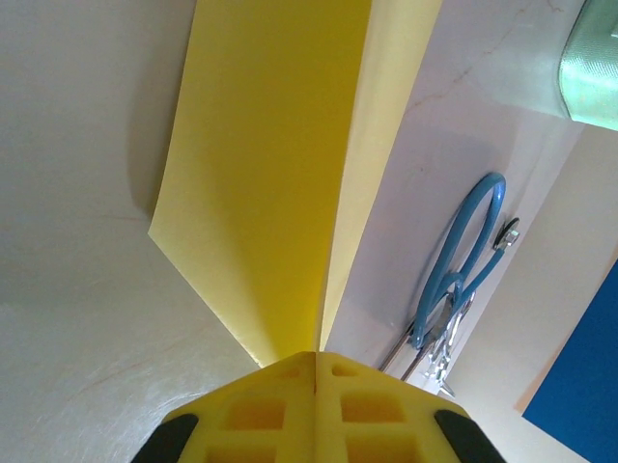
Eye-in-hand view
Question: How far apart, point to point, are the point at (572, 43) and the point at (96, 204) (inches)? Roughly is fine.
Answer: 14 in

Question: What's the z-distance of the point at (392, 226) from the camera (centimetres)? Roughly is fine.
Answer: 20 cm

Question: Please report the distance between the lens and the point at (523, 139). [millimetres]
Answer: 330 mm

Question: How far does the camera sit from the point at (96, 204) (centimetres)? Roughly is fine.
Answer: 8 cm

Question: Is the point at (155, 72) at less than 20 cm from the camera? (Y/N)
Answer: Y

